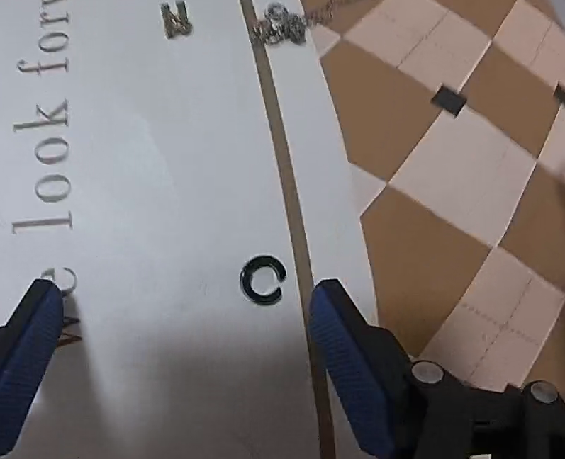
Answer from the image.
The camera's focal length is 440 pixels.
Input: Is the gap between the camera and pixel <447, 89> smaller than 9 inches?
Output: Yes.
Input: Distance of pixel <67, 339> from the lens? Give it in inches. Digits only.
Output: 4.5
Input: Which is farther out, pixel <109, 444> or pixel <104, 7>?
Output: pixel <104, 7>
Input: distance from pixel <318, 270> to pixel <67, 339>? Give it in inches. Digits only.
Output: 3.1
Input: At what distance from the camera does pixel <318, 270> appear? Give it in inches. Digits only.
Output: 5.4
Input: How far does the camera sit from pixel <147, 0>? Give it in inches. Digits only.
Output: 5.6
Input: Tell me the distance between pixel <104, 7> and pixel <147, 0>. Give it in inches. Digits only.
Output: 0.7
